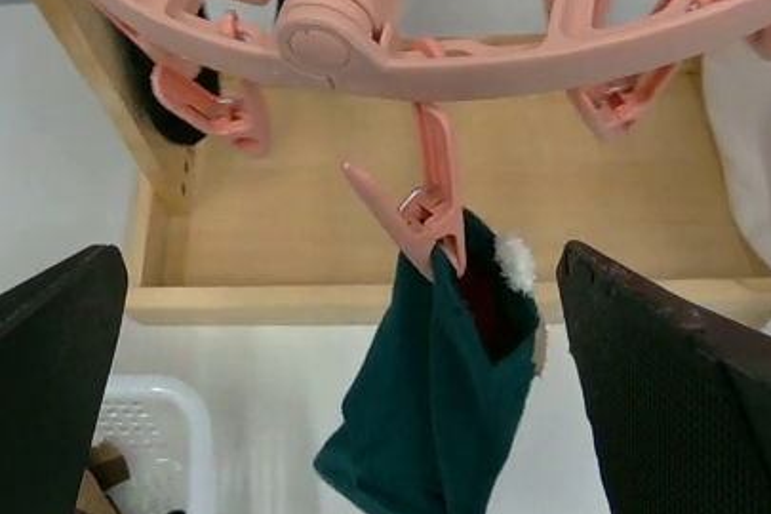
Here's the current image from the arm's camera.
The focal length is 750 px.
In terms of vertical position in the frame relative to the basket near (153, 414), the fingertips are further up.
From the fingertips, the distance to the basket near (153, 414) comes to 381 mm.
